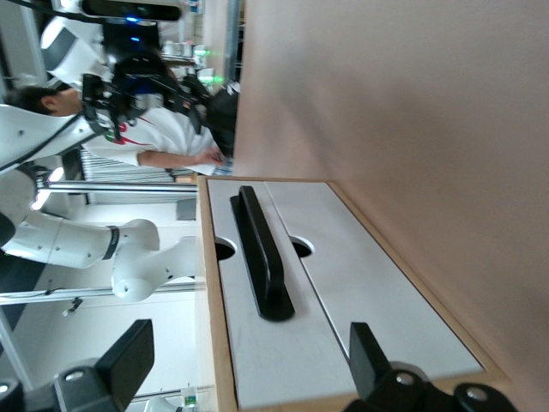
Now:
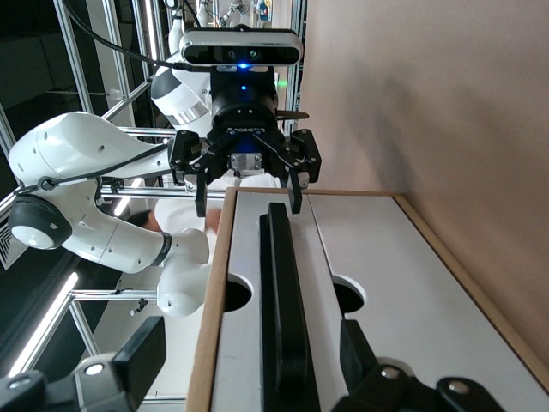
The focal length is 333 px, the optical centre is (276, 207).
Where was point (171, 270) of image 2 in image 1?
[124, 258]
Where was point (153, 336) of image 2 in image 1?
on the gripper
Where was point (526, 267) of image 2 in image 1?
[410, 221]
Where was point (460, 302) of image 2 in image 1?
[373, 248]
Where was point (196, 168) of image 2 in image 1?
moved
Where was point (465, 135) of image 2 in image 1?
[375, 137]
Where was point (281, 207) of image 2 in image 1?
[250, 189]
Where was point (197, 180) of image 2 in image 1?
moved
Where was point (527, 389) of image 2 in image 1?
[408, 289]
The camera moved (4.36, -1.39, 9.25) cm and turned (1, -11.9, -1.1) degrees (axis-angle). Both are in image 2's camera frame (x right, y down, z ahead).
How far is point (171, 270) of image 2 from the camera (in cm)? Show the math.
Match in image 1: (124, 258)
Lens distortion: small
With the camera's turn undone = (124, 258) rotated by (-1, 11.9, 1.1) degrees = (200, 258)
Shift in x = 200 - 171 = 29 px
Pixels from centre = 200 - 276 = -76 px
Depth = (focal length * move right - pixels from centre * move ahead) / shift = (333 * 4.36 - (-76) * 9.25) / 29 = (1451.88 - (-703)) / 29 = 2154.88 / 29 = 74.3 cm
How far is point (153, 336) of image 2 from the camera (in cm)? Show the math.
Match in image 1: it moves with the camera, so can't triangulate
Depth: about 14.0 cm
